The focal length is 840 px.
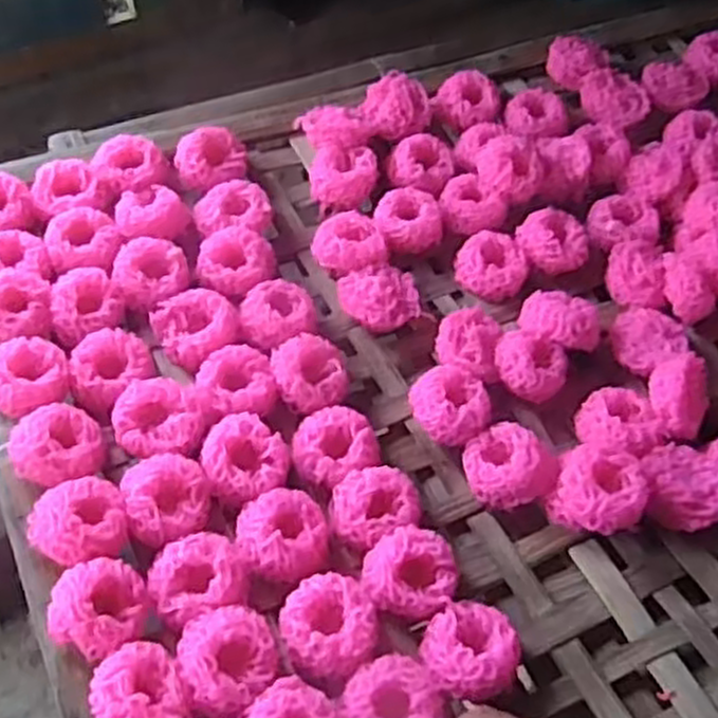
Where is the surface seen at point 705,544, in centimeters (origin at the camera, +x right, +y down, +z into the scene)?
(21.1, 11.2, 52.2)

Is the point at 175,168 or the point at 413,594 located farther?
the point at 175,168

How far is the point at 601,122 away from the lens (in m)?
0.692

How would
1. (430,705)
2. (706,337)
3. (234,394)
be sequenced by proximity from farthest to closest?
(706,337) > (234,394) > (430,705)

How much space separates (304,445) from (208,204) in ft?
0.670

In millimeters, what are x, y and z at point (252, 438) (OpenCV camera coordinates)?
(-65, 48, 513)

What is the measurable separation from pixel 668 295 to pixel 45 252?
43.8 cm

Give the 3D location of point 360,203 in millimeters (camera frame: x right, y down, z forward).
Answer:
(1, -119, 641)

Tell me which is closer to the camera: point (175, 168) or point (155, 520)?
point (155, 520)

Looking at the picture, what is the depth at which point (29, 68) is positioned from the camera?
833 mm

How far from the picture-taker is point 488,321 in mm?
584

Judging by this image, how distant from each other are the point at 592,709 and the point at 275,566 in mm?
189

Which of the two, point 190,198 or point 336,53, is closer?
point 190,198

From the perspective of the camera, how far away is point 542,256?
61.9cm

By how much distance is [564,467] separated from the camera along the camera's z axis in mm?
515

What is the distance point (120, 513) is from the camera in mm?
482

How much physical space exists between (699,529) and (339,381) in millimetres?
236

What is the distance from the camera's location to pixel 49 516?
0.465 m

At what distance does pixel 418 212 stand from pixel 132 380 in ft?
0.829

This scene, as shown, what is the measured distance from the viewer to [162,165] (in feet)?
2.057

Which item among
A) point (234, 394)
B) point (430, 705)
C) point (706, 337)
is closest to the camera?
point (430, 705)

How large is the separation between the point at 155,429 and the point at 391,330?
0.571 ft

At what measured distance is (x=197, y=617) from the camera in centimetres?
45.8
